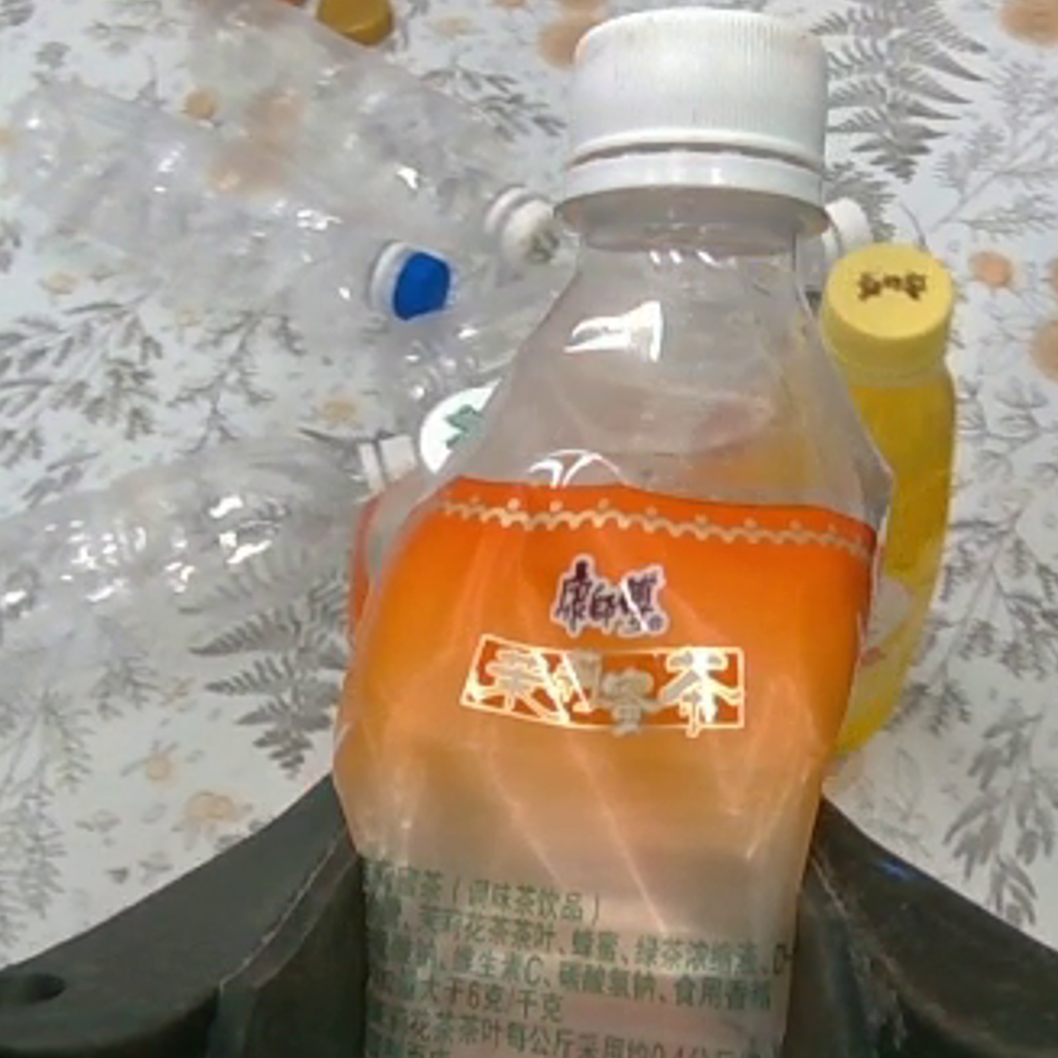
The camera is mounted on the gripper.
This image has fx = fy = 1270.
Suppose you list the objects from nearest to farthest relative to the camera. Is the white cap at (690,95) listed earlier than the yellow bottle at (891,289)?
Yes.
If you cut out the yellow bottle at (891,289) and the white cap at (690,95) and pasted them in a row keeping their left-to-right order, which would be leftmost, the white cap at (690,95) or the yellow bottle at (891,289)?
The white cap.
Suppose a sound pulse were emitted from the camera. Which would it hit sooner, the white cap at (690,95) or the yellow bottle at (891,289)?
The white cap.
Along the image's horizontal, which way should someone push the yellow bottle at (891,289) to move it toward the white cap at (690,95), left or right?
Left.
